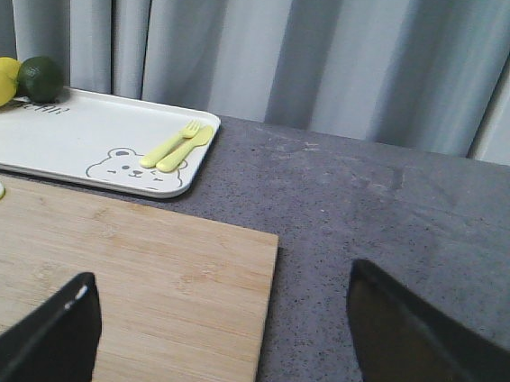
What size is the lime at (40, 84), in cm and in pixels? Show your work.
Actual size: about 6.9 cm
Edges: (40, 56), (40, 102)
Apparent size = 102 - 56 = 46 px
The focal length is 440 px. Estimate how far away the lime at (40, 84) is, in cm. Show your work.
Depth = focal length * actual size / apparent size = 440 * 6.9 / 46 = 66.0 cm
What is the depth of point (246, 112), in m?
0.777
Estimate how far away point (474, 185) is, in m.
0.617
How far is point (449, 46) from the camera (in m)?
0.675
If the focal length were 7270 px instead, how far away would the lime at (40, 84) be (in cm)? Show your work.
Depth = focal length * actual size / apparent size = 7270 * 6.9 / 46 = 1090.5 cm
